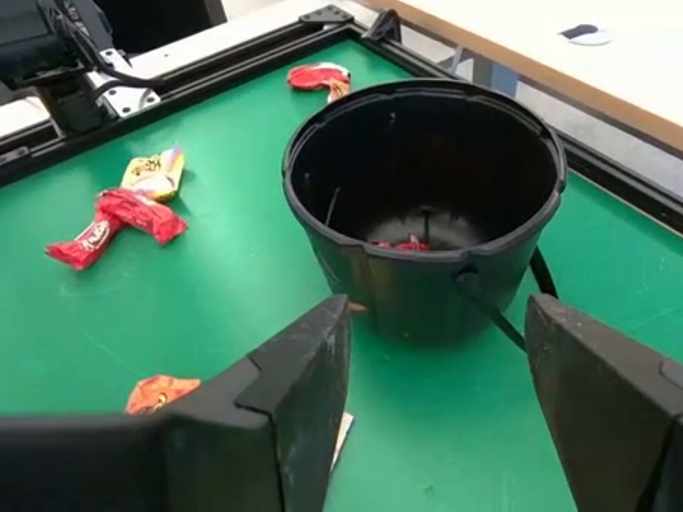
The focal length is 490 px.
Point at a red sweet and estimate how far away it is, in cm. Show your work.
Position in the image: (141, 212)
Edge pixels: (103, 192), (179, 233)
Span in the image = √((179 − 103)² + (233 − 192)²) = 86 px
Actual span ≈ 8.6 cm
Distance = focal length × actual span / span in the image = 490 × 8.6 / 86 = 49.0 cm
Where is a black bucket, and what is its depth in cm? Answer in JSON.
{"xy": [426, 162], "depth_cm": 40.8}
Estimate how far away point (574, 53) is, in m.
0.587
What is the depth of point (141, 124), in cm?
58.8
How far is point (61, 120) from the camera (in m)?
0.546
